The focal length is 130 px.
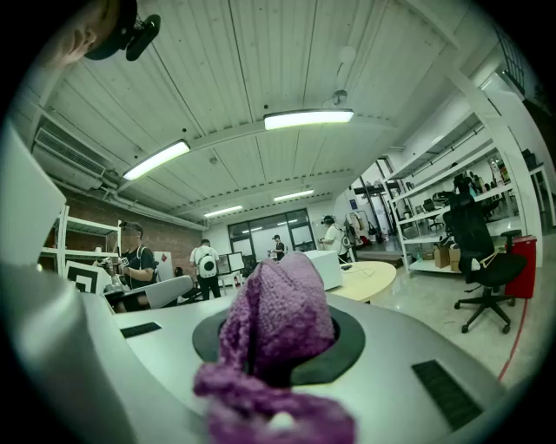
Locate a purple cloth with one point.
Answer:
(279,334)

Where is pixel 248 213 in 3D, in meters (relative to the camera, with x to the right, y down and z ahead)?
(-1.386, -0.376, 5.457)

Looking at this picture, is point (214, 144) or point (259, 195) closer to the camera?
point (214, 144)

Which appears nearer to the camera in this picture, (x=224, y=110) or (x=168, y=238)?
(x=224, y=110)

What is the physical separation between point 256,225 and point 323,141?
13.506 ft

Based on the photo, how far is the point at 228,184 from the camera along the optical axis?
3090 millimetres

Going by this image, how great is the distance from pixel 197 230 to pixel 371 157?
656.2 cm

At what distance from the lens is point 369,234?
16.378 feet

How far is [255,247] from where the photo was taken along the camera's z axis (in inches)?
210.65

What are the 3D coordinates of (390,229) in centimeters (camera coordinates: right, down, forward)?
(536.5, 33.4, 536.5)

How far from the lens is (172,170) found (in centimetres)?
201.4

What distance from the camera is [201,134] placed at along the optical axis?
154.0 centimetres

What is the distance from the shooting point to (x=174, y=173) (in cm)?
211.5

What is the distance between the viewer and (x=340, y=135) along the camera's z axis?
217.5 cm

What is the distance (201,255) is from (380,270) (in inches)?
116.34

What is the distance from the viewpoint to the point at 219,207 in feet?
14.01

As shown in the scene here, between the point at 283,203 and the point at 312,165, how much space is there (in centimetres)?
261.1
